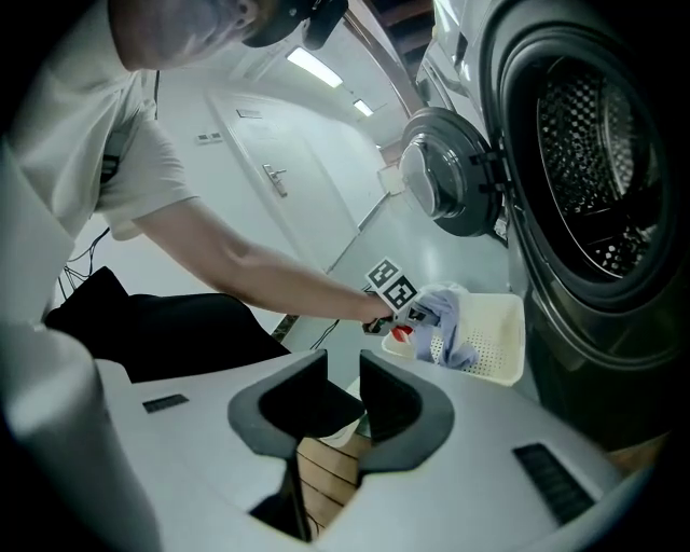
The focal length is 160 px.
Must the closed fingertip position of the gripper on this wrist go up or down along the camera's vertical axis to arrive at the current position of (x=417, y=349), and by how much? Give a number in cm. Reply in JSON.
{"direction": "down", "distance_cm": 13.9}

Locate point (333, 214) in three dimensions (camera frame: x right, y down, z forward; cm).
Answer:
(-13.8, -70.2, 183.2)

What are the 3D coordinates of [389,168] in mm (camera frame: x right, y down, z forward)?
(1080, -2587, 3531)

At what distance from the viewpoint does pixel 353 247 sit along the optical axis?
72.61 inches

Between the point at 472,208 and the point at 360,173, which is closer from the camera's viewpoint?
the point at 472,208

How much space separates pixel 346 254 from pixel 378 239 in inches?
14.83

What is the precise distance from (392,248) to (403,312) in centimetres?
111.6

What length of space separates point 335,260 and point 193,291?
1253 mm

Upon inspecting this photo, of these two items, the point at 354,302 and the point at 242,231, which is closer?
the point at 354,302

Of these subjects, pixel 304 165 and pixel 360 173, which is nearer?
pixel 304 165

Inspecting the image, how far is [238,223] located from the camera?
952 mm

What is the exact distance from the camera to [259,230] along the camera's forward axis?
3.510ft

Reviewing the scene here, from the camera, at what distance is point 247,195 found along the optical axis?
102.5 cm

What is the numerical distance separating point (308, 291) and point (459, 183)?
501 mm

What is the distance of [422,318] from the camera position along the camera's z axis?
0.340 meters

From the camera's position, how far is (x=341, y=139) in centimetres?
245.5

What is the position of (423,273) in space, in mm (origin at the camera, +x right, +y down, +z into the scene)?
(444, -6, 886)

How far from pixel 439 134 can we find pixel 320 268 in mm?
1300

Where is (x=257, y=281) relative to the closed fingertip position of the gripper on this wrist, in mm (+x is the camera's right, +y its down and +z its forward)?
(-137, -41, 141)

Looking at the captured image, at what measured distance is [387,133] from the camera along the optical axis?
344.1 cm

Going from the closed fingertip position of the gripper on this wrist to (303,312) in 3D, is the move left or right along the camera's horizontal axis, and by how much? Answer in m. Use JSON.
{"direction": "left", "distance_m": 0.071}

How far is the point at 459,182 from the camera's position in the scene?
380 millimetres

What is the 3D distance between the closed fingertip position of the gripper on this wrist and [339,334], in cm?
77.2

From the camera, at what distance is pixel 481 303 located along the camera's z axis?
413 mm

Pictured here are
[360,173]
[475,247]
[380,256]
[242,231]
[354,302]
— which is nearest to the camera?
[354,302]

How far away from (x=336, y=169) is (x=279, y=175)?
112.2cm

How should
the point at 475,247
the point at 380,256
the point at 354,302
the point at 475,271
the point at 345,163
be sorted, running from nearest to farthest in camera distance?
the point at 354,302 → the point at 475,271 → the point at 475,247 → the point at 380,256 → the point at 345,163
